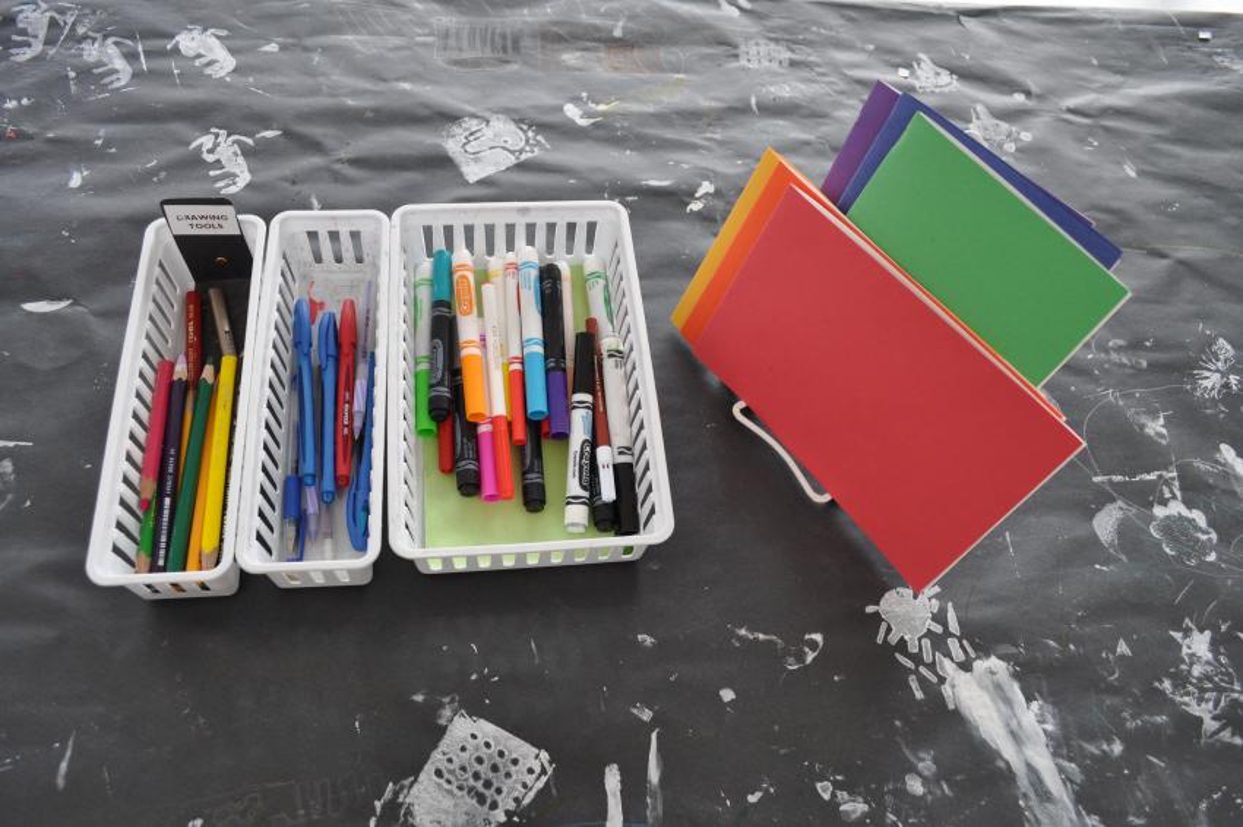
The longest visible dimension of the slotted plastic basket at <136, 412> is 0.25 m.
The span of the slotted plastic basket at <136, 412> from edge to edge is 0.09 m.
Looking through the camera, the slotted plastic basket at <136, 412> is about 0.68 m away.
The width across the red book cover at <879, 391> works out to 0.14 m.
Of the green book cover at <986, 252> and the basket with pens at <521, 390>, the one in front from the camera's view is the green book cover.
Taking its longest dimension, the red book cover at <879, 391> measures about 0.24 m.
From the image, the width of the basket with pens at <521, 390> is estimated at 0.19 m.
